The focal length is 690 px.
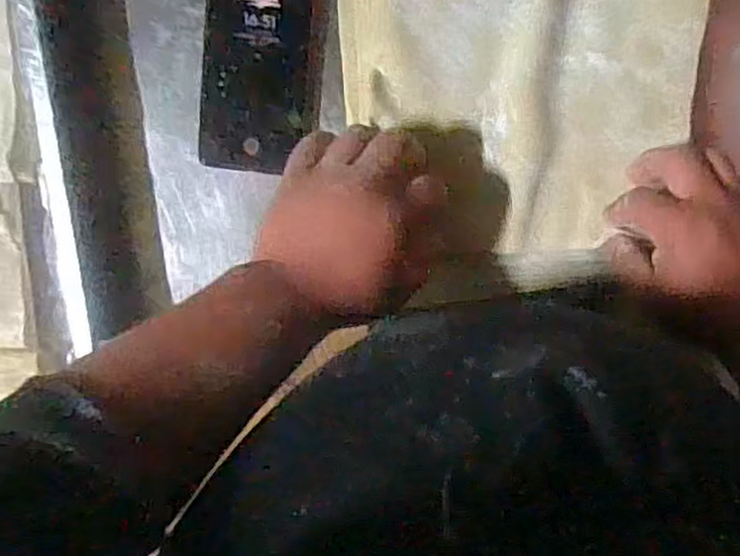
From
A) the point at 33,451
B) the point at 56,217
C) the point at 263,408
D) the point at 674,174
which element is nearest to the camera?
the point at 33,451

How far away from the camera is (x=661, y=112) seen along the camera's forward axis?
46.8 centimetres

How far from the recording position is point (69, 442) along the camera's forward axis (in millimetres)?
333

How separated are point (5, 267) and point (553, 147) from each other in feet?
1.277

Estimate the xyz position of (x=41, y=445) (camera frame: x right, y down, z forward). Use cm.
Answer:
(-13.9, 7.3, 32.6)

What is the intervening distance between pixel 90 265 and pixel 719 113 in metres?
0.483

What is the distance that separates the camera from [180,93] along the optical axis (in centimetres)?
53.2

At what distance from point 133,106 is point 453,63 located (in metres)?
0.234

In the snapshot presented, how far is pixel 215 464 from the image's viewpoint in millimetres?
371

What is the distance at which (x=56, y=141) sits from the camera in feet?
1.653

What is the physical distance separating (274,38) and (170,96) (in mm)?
85

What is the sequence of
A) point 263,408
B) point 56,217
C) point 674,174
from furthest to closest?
1. point 56,217
2. point 674,174
3. point 263,408

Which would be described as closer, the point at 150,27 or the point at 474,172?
the point at 474,172

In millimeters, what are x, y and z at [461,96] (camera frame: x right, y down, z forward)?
(65, -126, 483)

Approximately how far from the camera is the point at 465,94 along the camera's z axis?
483mm

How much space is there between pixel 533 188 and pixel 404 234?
107mm

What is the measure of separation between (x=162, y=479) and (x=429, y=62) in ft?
1.019

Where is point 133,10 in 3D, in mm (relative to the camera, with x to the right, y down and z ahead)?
(-159, -186, 528)

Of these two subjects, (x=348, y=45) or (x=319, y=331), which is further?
(x=348, y=45)

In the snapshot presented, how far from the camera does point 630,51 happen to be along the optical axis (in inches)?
18.33

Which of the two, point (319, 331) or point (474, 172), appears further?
point (474, 172)

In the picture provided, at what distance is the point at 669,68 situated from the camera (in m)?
0.463

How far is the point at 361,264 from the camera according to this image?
1.411ft
